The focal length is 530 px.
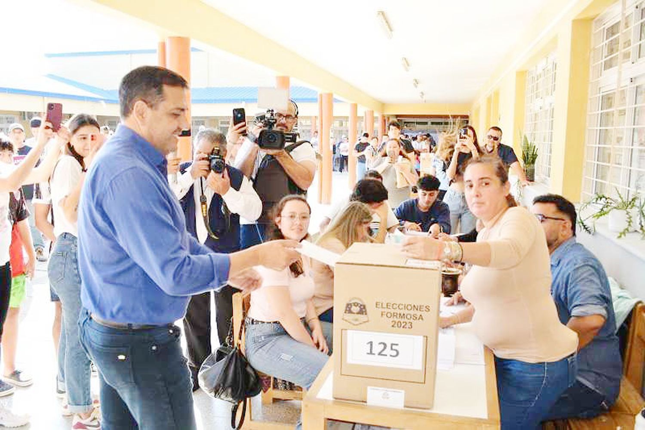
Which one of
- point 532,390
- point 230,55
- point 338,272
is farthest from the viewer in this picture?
point 230,55

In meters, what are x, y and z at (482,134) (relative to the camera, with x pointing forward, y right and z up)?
(12.66, 3.84, 1.94)

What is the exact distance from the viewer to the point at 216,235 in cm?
288

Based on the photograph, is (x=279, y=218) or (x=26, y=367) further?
(x=26, y=367)

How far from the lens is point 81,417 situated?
2465 mm

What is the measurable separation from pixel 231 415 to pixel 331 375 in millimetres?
1065

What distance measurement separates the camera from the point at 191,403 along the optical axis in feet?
5.11

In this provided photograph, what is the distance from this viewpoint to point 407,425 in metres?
1.26

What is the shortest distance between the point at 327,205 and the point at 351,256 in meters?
9.37

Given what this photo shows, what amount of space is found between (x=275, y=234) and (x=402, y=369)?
1.39 metres

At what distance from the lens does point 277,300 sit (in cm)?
225

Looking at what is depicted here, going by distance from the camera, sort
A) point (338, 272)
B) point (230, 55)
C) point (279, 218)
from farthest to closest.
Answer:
point (230, 55), point (279, 218), point (338, 272)

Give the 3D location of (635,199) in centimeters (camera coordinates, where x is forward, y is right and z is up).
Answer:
(287, 171, 8)

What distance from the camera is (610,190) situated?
3.72 m

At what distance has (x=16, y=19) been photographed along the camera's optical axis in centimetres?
952

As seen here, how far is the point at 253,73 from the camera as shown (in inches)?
734

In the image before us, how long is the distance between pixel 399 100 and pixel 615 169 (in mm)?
14247

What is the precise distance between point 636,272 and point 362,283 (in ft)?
6.51

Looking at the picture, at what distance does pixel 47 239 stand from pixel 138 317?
199 cm

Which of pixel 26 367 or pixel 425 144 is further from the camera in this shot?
pixel 425 144

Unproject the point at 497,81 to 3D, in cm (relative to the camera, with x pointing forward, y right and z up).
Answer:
(945, 314, 239)

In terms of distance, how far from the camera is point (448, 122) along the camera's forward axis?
2348 centimetres

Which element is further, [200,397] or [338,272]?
[200,397]
